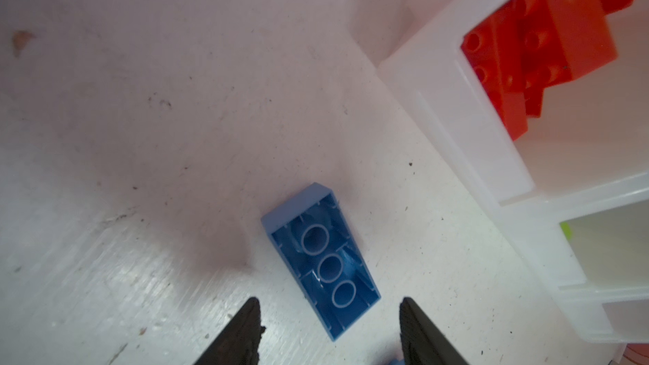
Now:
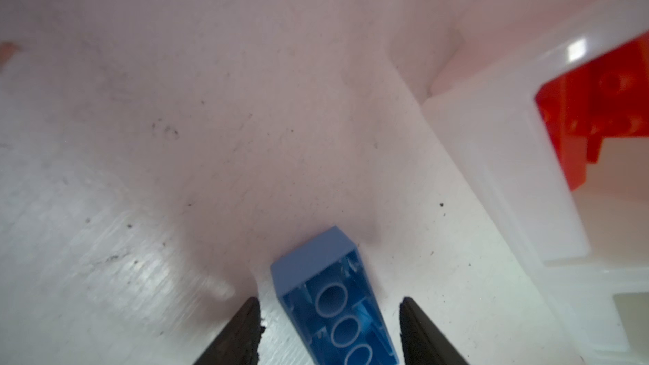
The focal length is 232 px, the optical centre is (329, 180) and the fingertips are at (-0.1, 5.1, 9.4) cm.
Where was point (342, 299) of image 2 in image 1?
[324, 240]
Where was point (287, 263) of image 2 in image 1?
[275, 215]
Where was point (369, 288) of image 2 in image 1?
[348, 232]
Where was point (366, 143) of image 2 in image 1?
[337, 110]
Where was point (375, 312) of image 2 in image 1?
[356, 254]
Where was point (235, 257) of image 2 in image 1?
[230, 214]
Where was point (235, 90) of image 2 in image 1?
[218, 67]
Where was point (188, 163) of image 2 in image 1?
[182, 131]
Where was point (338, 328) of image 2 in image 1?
[323, 265]
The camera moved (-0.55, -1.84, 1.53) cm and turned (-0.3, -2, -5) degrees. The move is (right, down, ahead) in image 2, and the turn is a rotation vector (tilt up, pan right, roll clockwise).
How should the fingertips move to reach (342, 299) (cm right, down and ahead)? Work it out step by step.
Same point in image 1: (324, 240)
Lens distortion: small
With the camera's turn undone = (324, 240) rotated by (0.3, 2, 5) degrees = (327, 238)
Shift in y = 238 − 299 = -61 px
Pixels from centre = 238 − 180 = 58 px
Depth = (focal length × move down − pixels from centre × move ahead) / shift = (232 × (-1.84) − 58 × 1.53) / (-61) = (-426.88 − 88.74) / (-61) = -515.62 / (-61) = 8.5 cm
Right of the camera ≈ 0.5 cm
Down from the camera ≈ 4.1 cm
From the fingertips = (right, down, depth) − fingertips = (0.5, 4.1, 8.5) − (-0.1, 5.1, 9.4) = (0.6, -1.0, -0.9) cm
Would the fingertips close on that exact spot? maybe
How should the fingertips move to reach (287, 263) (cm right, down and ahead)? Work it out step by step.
Same point in image 1: (275, 215)
Lens distortion: small
With the camera's turn undone = (275, 215) rotated by (0.3, 2, 5) degrees = (281, 209)
Shift in y = 209 − 263 = -54 px
Pixels from centre = 209 − 180 = 29 px
Depth = (focal length × move down − pixels from centre × move ahead) / shift = (232 × (-1.84) − 29 × 1.53) / (-54) = (-426.88 − 44.37) / (-54) = -471.25 / (-54) = 8.7 cm
Right of the camera ≈ -1.6 cm
Down from the camera ≈ 2.9 cm
From the fingertips = (right, down, depth) − fingertips = (-1.6, 2.9, 8.7) − (-0.1, 5.1, 9.4) = (-1.5, -2.2, -0.7) cm
Would the fingertips close on that exact spot? no
